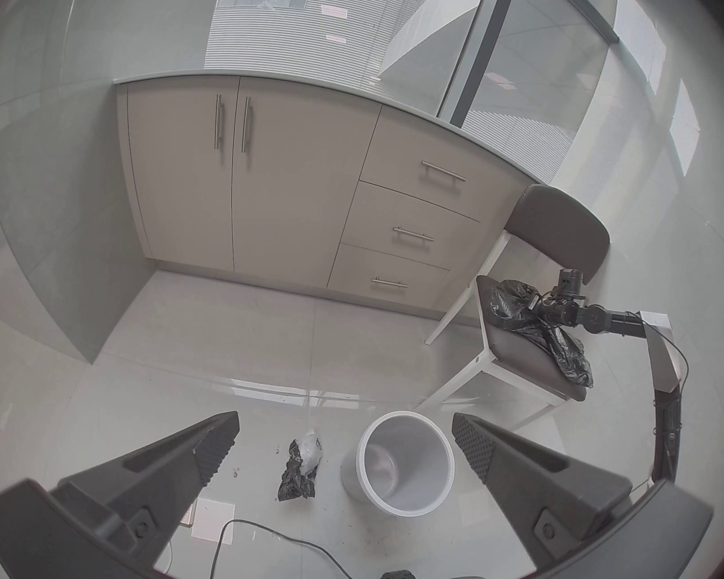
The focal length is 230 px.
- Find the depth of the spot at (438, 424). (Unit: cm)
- ~75.9 centimetres.
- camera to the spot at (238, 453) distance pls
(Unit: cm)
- ~48.4 centimetres.
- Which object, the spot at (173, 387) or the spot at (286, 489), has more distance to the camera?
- The spot at (173, 387).
